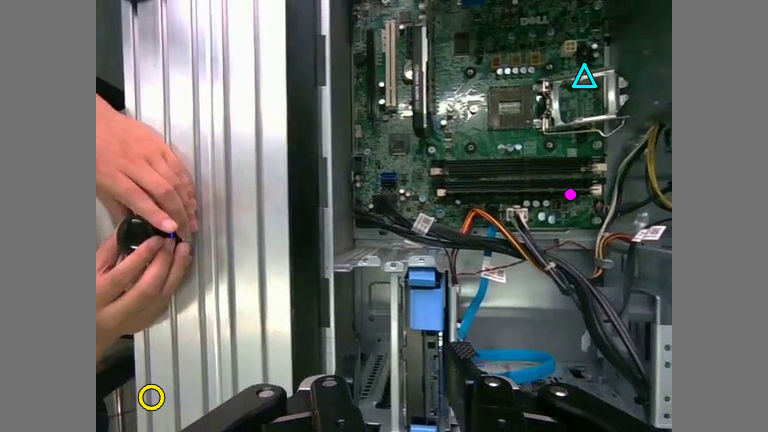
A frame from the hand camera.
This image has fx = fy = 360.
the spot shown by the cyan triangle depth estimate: 32.1 centimetres.
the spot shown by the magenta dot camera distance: 34.0 centimetres.
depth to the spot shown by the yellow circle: 44.5 centimetres.
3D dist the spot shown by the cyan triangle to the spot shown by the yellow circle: 60.5 centimetres.
